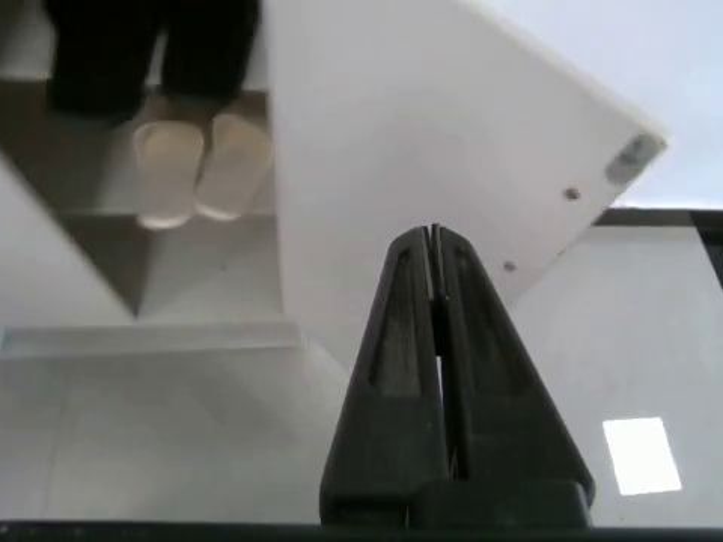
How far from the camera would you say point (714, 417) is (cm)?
106.3 cm.
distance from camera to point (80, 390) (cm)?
96.8 cm.
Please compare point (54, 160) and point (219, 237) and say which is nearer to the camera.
Point (54, 160).
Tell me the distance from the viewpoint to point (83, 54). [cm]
48.8 cm.
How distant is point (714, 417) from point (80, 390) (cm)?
134.5 cm.
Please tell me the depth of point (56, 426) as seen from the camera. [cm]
94.2 cm.
